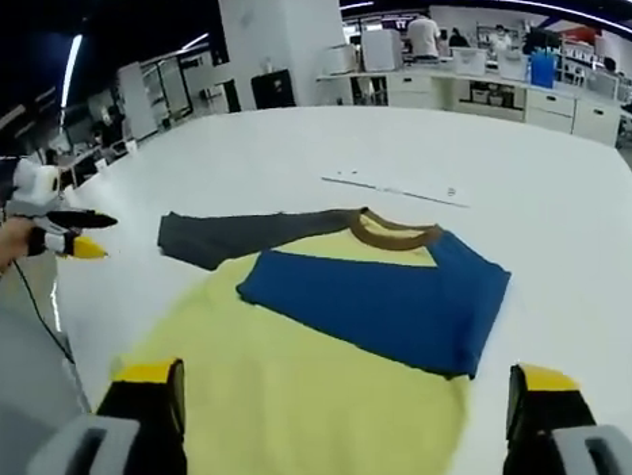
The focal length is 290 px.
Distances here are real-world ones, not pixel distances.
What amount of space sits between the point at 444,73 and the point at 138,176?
216.5 cm

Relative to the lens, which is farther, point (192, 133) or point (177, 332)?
point (192, 133)

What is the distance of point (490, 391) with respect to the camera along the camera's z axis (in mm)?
189

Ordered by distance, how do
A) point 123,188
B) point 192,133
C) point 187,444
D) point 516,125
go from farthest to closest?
point 192,133 > point 123,188 > point 516,125 > point 187,444

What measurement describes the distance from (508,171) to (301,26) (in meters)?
2.751

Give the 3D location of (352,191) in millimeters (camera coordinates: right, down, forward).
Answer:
(66, -84, 510)

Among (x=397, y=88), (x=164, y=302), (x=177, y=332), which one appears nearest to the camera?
(x=177, y=332)

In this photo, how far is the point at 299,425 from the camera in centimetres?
20.6

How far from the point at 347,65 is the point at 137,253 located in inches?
96.25

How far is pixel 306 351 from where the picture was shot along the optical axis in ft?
0.880

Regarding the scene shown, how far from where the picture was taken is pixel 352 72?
89.01 inches

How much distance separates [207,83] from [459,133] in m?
6.216

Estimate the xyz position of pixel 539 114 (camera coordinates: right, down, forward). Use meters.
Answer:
(1.598, -0.902, 1.448)

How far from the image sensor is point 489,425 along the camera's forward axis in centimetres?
16.5

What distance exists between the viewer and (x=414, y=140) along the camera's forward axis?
0.674 meters

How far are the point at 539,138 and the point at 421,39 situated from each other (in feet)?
11.989

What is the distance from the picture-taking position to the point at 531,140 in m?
0.590

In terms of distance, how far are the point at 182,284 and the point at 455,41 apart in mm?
6473

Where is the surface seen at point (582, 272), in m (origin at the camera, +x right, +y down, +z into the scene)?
(0.345, 0.049, 0.247)

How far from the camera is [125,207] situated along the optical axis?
709 mm

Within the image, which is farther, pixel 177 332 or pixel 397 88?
pixel 397 88

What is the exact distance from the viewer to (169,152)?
3.683 ft
